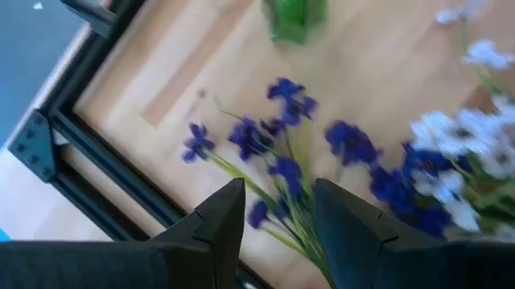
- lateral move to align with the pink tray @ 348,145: no pink tray in this image
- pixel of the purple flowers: 287,171
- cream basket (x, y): not in this picture
